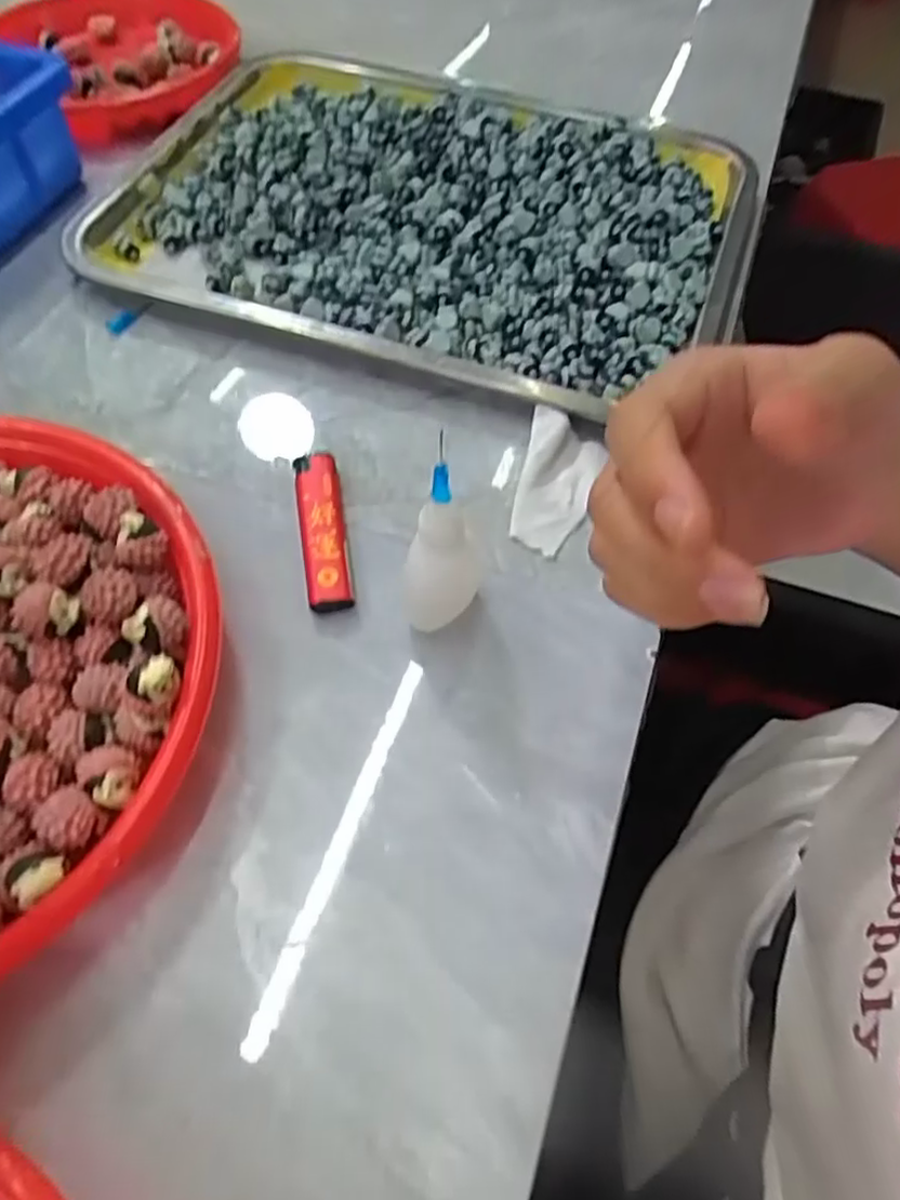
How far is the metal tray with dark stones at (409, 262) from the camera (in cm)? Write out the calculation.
Edges: (138, 166), (732, 331)
Real span ≈ 35.3 cm
Apparent span = sqrt((732 - 138)^2 + (331 - 166)^2) = 616 px
Focal length ≈ 720 px
Depth = focal length * real span / apparent span = 720 * 35.3 / 616 = 41.3 cm
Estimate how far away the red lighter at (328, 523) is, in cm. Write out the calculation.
Edges: (312, 453), (332, 612)
Real span ≈ 6.9 cm
Apparent span = sqrt((332 - 312)^2 + (612 - 453)^2) = 160 px
Depth = focal length * real span / apparent span = 720 * 6.9 / 160 = 31.1 cm
